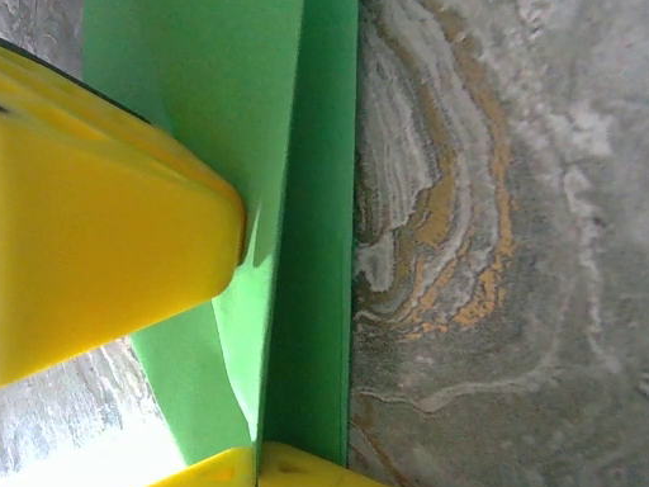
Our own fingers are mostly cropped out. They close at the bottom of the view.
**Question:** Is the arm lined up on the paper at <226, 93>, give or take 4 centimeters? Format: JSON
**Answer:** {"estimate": false}

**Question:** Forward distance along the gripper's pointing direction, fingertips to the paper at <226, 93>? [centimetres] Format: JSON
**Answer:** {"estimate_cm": 3.2}

